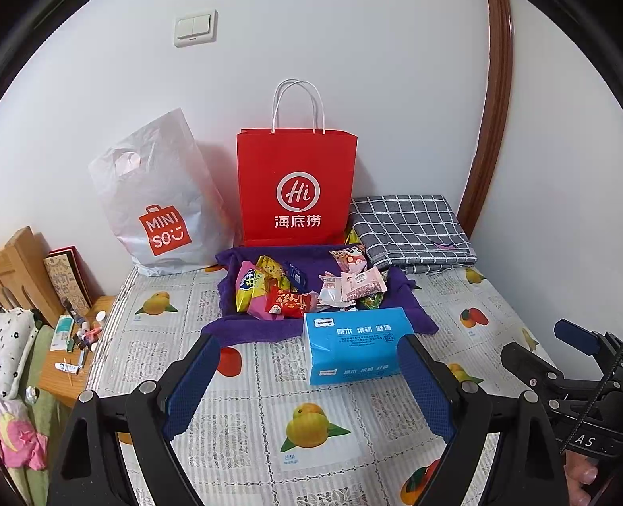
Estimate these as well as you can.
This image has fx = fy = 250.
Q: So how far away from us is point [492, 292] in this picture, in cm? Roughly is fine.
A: 48 centimetres
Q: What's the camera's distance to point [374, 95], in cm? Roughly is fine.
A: 47 centimetres
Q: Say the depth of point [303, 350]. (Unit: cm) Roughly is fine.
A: 34 centimetres
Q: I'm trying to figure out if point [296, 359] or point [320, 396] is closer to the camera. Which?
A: point [320, 396]
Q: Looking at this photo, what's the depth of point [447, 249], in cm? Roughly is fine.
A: 55 centimetres
